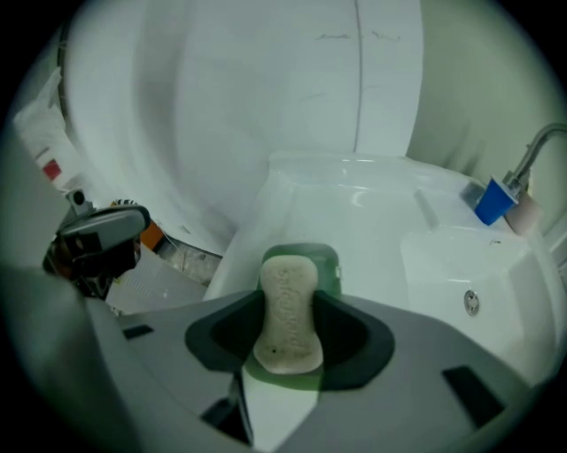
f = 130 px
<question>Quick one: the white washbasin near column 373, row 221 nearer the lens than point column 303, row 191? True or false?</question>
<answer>True.</answer>
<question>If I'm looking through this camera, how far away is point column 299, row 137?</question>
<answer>Estimated at 22.4 centimetres.</answer>
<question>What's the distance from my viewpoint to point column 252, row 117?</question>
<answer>Point column 252, row 117 sits about 21.4 centimetres away.</answer>
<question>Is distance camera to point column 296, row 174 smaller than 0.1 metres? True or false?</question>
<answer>False.</answer>
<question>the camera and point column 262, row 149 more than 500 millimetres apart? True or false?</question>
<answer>False.</answer>
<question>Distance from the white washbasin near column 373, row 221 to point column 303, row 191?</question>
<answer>That's roughly 12.3 centimetres.</answer>
